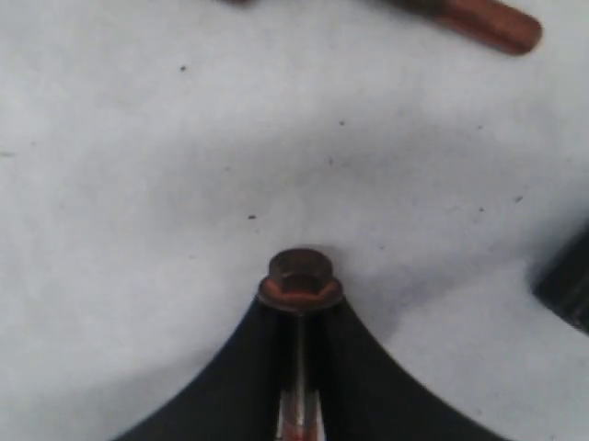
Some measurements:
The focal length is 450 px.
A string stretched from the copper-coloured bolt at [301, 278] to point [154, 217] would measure 36mm.
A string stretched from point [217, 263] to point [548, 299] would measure 84mm.
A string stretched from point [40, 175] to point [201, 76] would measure 40mm.
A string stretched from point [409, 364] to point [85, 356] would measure 83mm.
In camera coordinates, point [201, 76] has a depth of 98mm.
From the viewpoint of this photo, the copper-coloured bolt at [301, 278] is 103mm away.
